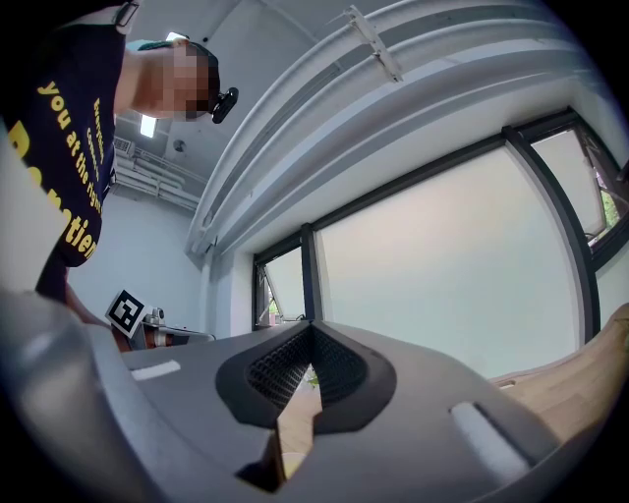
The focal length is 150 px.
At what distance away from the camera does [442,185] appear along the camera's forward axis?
682 millimetres

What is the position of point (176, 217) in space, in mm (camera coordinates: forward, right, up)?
(1954, -2306, 528)

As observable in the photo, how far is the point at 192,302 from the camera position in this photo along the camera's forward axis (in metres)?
1.84

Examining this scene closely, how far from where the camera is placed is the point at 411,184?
805 mm

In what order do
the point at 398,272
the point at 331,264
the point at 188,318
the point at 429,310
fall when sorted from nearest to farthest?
the point at 429,310 < the point at 398,272 < the point at 331,264 < the point at 188,318

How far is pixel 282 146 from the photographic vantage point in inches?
31.13

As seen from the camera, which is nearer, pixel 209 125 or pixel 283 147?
pixel 283 147

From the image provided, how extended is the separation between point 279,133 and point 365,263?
3.174 ft

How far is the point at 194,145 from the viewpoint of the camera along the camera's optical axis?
5.185 ft

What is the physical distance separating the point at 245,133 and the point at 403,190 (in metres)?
1.03

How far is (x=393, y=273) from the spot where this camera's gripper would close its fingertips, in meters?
0.85

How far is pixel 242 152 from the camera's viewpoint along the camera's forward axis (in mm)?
796

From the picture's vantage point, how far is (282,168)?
0.99m

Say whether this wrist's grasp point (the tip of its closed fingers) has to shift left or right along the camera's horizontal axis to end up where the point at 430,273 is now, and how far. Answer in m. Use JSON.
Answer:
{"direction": "right", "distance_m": 0.630}

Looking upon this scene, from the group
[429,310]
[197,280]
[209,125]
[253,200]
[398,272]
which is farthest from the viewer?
[197,280]

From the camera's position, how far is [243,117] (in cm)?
140.8

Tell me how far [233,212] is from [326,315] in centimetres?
122.5

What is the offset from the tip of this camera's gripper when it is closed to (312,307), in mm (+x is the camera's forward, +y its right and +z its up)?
(908, -2, -368)

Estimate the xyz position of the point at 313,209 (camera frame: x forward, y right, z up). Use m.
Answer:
(1.098, -0.002, 0.295)

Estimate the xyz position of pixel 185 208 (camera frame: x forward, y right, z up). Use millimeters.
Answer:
(2093, -2251, 707)

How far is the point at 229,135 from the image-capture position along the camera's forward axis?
1.58 m

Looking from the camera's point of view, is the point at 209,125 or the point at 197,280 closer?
the point at 209,125

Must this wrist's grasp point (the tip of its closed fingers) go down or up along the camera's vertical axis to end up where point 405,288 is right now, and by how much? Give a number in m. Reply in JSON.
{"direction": "down", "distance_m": 0.168}

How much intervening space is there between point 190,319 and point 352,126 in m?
2.92

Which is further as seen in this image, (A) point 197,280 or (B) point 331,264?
(A) point 197,280

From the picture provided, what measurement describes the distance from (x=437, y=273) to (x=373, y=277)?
1.204 feet

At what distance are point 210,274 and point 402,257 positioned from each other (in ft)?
7.63
